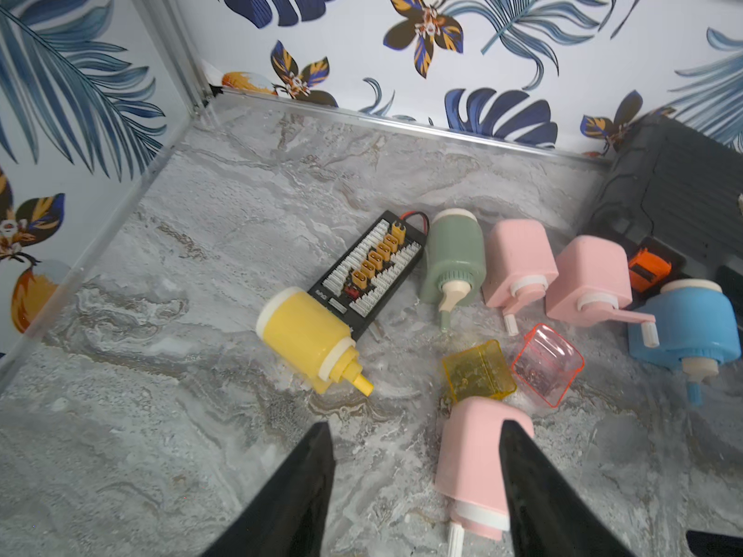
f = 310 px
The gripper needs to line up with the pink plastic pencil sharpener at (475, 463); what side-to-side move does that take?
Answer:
right by 39 millimeters
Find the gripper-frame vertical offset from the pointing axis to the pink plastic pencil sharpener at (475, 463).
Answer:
down by 119 millimeters
